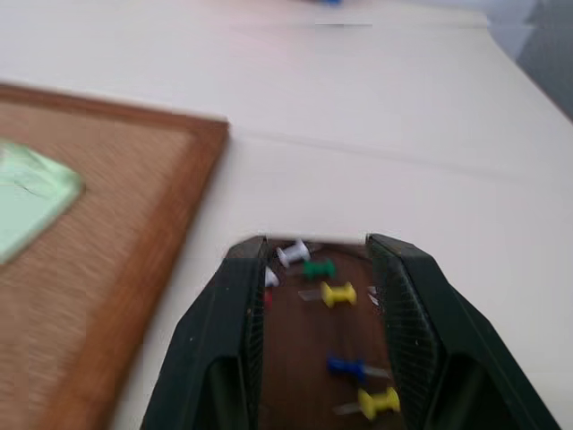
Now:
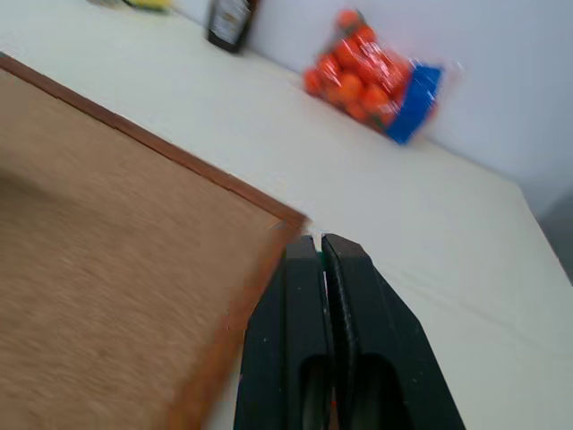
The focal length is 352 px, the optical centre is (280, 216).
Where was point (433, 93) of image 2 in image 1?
out of view
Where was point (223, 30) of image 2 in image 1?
out of view
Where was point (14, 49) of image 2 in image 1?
out of view
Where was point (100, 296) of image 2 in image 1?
out of view
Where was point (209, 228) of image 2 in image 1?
[96, 169]
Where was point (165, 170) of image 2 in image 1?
[27, 120]
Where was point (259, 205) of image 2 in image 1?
[159, 123]
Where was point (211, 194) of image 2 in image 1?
[95, 129]
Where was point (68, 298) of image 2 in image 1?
out of view
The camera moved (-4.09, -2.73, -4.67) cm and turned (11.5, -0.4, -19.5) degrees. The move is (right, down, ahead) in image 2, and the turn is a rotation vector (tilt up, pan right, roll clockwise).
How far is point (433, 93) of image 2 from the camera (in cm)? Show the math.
Same point in image 1: out of view, so can't triangulate
Depth ≈ 50.5 cm
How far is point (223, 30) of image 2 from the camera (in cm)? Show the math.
Same point in image 1: out of view, so can't triangulate
Depth ≈ 55.7 cm
